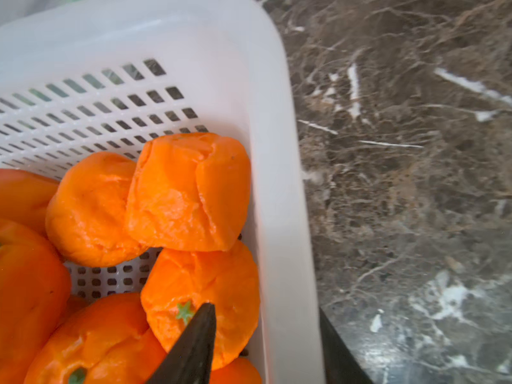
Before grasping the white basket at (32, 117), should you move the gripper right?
No.
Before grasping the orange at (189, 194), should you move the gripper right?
No.
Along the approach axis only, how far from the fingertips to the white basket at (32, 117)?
About 52 millimetres.
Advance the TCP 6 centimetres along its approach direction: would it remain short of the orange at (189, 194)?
No.
